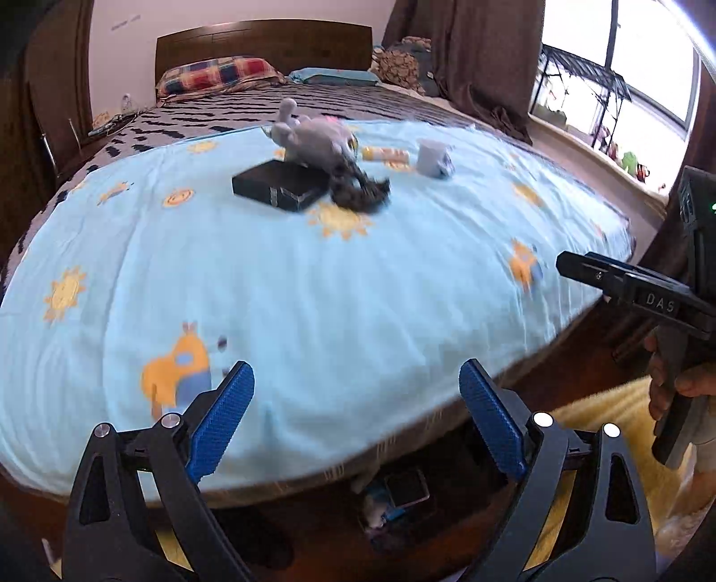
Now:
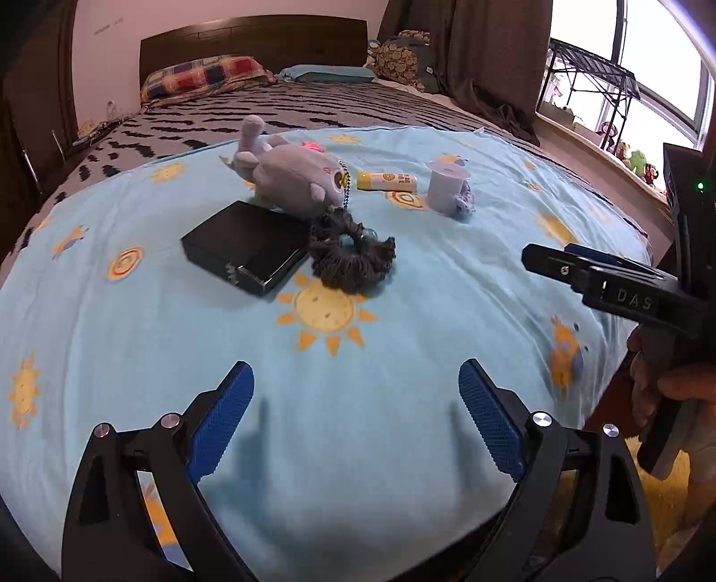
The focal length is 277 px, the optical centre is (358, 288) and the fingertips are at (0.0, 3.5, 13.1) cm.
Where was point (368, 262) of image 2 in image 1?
[371, 192]
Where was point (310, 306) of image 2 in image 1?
[330, 217]
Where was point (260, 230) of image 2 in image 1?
[292, 175]
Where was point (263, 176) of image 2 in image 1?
[296, 139]
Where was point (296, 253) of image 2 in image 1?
[320, 187]
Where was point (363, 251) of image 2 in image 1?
[367, 187]
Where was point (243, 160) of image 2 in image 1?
[281, 129]
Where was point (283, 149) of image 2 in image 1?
[311, 122]
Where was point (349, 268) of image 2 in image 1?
[358, 196]
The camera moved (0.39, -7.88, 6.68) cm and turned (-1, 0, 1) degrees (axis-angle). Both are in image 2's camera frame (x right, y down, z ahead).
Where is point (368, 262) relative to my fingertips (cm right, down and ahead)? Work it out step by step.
Match in image 1: (371, 192)
Lens distortion: too large to triangulate
Depth by eye: about 18.8 cm
Right of the camera = (x - centre x) * depth / focal length = (368 - 358) * 18.8 / 277 = 0.7 cm
Down from the camera = (y - centre y) * depth / focal length = (262 - 288) * 18.8 / 277 = -1.8 cm
From the fingertips = (right, down, depth) - fingertips = (0.7, -1.8, 18.8) - (0.0, 3.5, 13.1) = (0.7, -5.3, 5.7) cm
Would the fingertips close on that exact spot? no
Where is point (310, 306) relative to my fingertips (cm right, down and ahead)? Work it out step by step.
Match in image 1: (330, 217)
Lens distortion: small
Corrected for the turn = (330, 217) rotated by (1, 0, -1) degrees = (329, 212)
Parallax in y = 212 - 306 = -94 px
Pixels from centre = 212 - 288 = -76 px
Depth = (focal length * move down - pixels from centre * move ahead) / parallax = (277 * (-7.88) - (-76) * 6.68) / (-94) = (-2182.76 - (-507.68)) / (-94) = -1675.08 / (-94) = 17.8 cm
Right of the camera = (x - centre x) * depth / focal length = (310 - 358) * 17.8 / 277 = -3.1 cm
Down from the camera = (y - centre y) * depth / focal length = (306 - 288) * 17.8 / 277 = 1.2 cm
From the fingertips = (right, down, depth) - fingertips = (-3.1, 1.2, 17.8) - (0.0, 3.5, 13.1) = (-3.1, -2.3, 4.7) cm
Would the fingertips close on that exact spot? no
